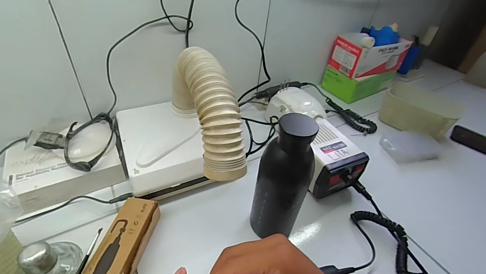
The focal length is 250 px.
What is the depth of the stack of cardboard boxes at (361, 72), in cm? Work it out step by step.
Opposite edges: (321, 86), (412, 41)
Actual size ≈ 30.9 cm
Size in the image = √((412 − 321)² + (86 − 41)²) = 102 px
Distance from the camera = focal length × actual size ÷ size in the image = 250 × 30.9 ÷ 102 = 75.7 cm
